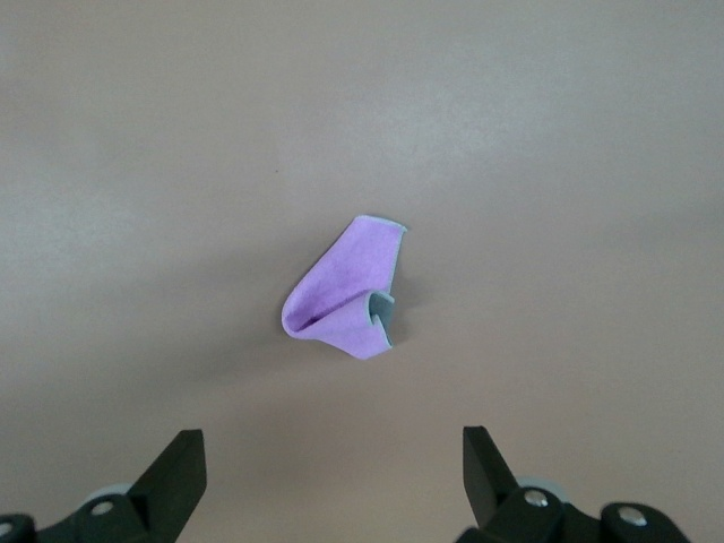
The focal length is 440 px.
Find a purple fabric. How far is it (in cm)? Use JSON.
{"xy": [337, 306], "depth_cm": 51.1}
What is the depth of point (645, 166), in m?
0.488
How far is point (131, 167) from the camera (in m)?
0.497
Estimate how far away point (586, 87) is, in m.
0.473
